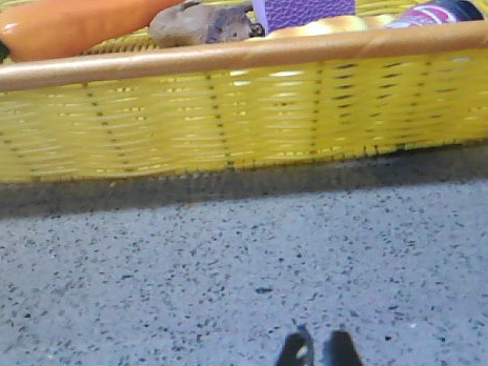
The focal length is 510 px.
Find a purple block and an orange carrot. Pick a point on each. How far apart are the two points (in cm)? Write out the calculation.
Purple block: pixel (281, 7), depth ≈ 32.2 cm
Orange carrot: pixel (52, 28), depth ≈ 34.8 cm
Offset in the image plane ≈ 15.5 cm
Depth offset = 34.8 − 32.2 = 2.6 cm
Distance = √(offset in the image plane² + depth offset²) = √(15.5² + 2.6²) = 15.7 cm
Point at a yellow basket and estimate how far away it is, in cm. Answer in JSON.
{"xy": [131, 108], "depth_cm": 20.1}
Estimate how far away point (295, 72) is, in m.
0.190
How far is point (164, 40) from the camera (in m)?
0.370
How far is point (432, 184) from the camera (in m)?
0.240
